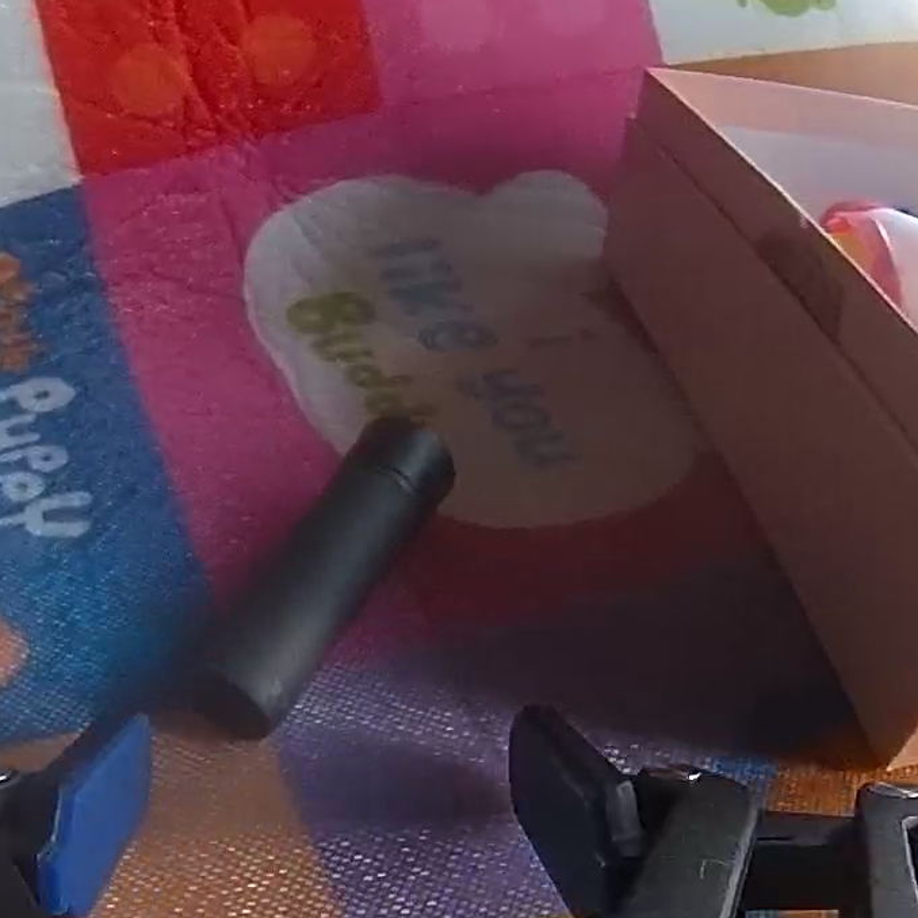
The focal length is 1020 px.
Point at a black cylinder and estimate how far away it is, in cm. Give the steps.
Pixel: (320, 573)
Endpoints: (279, 546), (359, 604)
Apparent span = sqrt((359 - 279)^2 + (604 - 546)^2) = 99 px
True span: about 1.9 cm
Distance from the camera = focal length * true span / apparent span = 1020 * 1.9 / 99 = 19.6 cm
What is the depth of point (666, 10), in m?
0.309
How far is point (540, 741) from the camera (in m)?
0.126
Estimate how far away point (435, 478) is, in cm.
21.5
